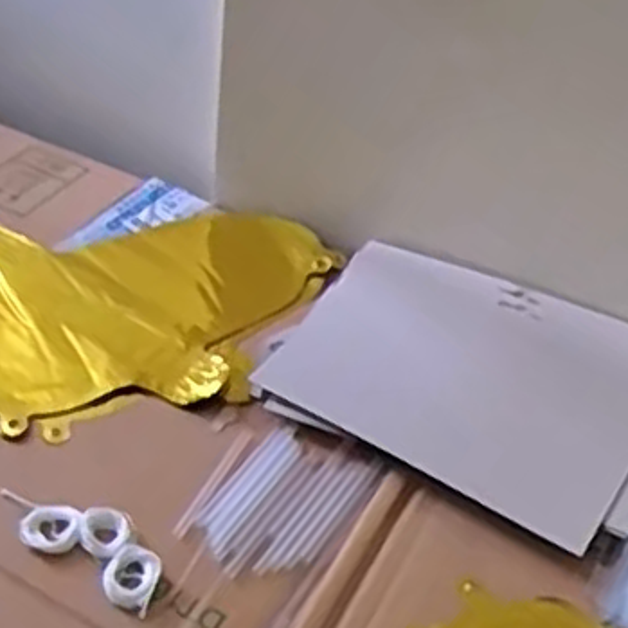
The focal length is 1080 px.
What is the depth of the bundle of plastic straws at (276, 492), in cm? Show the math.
Edges: (343, 453), (233, 574)
True span ≈ 8.4 cm
Apparent span = √((343 - 233)² + (574 - 453)²) = 164 px
Depth = focal length × true span / apparent span = 1080 × 8.4 / 164 = 55.3 cm
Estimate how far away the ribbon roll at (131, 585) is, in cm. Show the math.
Edges: (146, 548), (119, 608)
True span ≈ 3.1 cm
Apparent span = √((146 - 119)² + (608 - 548)²) = 66 px
Depth = focal length × true span / apparent span = 1080 × 3.1 / 66 = 50.7 cm
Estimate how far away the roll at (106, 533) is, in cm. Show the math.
Edges: (79, 531), (133, 531)
True span ≈ 2.6 cm
Apparent span = 133 - 79 = 54 px
Depth = focal length × true span / apparent span = 1080 × 2.6 / 54 = 52.0 cm
